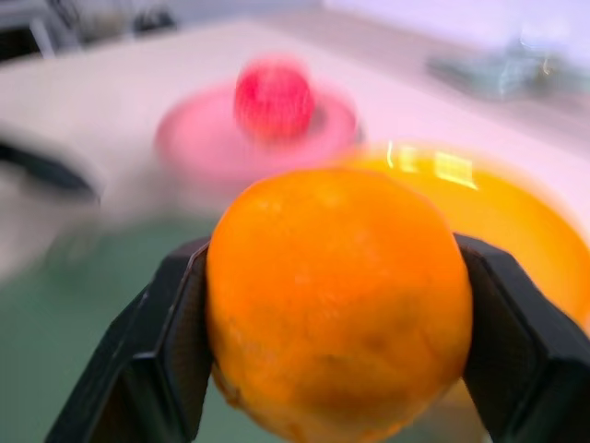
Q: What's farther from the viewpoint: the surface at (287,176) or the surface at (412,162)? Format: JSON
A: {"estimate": "surface at (412,162)"}
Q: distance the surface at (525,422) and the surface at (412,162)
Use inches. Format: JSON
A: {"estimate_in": 9.8}
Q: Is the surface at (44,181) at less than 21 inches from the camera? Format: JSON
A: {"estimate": true}
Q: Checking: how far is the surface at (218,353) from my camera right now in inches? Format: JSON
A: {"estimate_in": 2.9}
